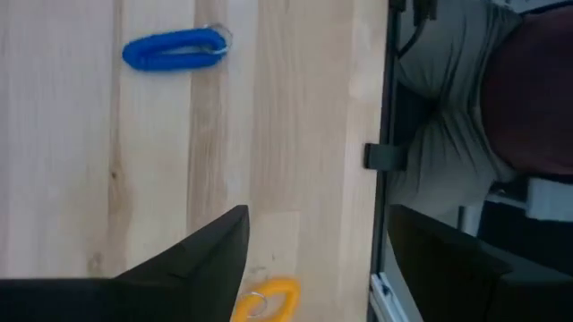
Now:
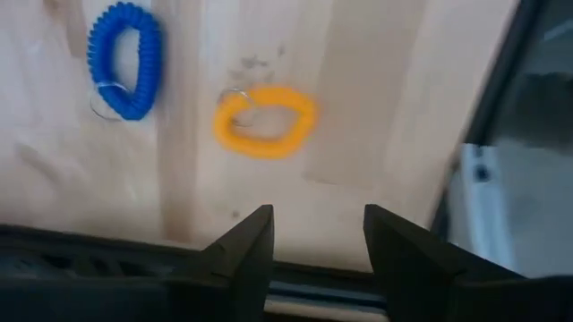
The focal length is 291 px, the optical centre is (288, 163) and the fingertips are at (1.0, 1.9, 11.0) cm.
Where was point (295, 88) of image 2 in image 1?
[285, 277]
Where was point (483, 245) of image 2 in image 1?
out of view
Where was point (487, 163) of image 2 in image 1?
[385, 283]
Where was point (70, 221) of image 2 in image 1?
out of view
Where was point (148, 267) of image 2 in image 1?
out of view
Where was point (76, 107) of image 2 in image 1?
out of view
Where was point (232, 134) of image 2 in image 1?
out of view
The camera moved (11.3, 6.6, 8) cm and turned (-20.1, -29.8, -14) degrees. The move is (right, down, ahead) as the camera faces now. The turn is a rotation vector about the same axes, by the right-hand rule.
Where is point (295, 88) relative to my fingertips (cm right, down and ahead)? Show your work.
In image 1: (285, 277)
Lens distortion: small
Without the rotation = (285, 277) rotated by (20.1, 29.8, 14) degrees = (427, 190)
Parallax in x = 427 - 295 = 132 px
Pixels from centre = 427 - 288 = 139 px
Depth = (focal length * move right - pixels from centre * move ahead) / parallax = (291 * 11.3 - 139 * 8) / 132 = (3288.3 - 1112) / 132 = 2176.3 / 132 = 16.5 cm
Right of the camera = (x - centre x) * depth / focal length = (295 - 288) * 16.5 / 291 = 0.4 cm
Down from the camera = (y - centre y) * depth / focal length = (88 - 163) * 16.5 / 291 = -4.3 cm
Offset = (right, down, depth) - fingertips = (0.4, -4.3, 16.5) - (1.0, 1.9, 11.0) = (-0.6, -6.2, 5.5) cm
Between the fingers? no
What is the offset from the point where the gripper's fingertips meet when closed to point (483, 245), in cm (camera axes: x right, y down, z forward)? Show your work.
In image 1: out of view, so can't triangulate
Depth by eye ~ 15.5 cm
Right of the camera = (x - centre x) * depth / focal length = (483 - 288) * 15.5 / 291 = 10.4 cm
Down from the camera = (y - centre y) * depth / focal length = (245 - 163) * 15.5 / 291 = 4.4 cm
Offset = (right, down, depth) - fingertips = (10.4, 4.4, 15.5) - (1.0, 1.9, 11.0) = (9.4, 2.5, 4.5) cm
Between the fingers? no
